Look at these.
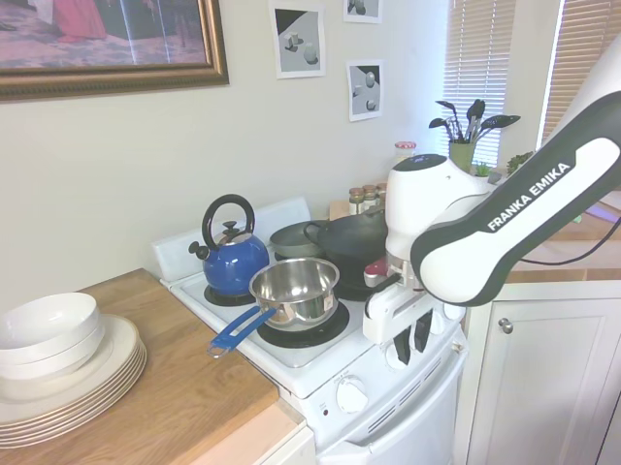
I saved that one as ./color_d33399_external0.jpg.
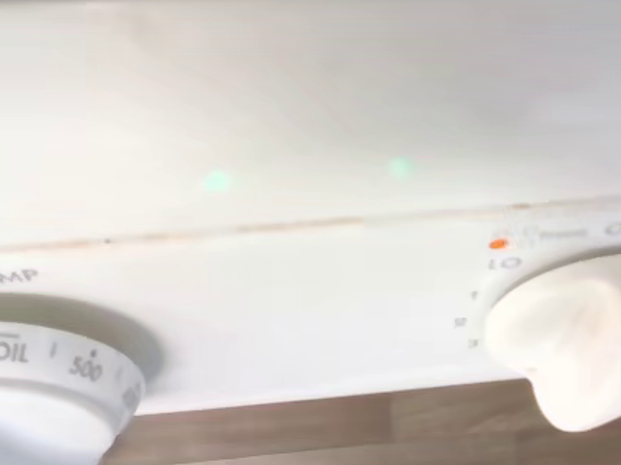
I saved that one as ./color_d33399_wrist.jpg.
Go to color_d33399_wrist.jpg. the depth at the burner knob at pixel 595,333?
roughly 172 mm

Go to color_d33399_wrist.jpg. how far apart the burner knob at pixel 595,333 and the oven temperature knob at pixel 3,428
roughly 117 mm

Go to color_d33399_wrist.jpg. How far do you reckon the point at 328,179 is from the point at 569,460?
roughly 994 mm

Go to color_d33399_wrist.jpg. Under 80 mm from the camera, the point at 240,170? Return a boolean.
false

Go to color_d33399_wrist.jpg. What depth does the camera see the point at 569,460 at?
roughly 1047 mm

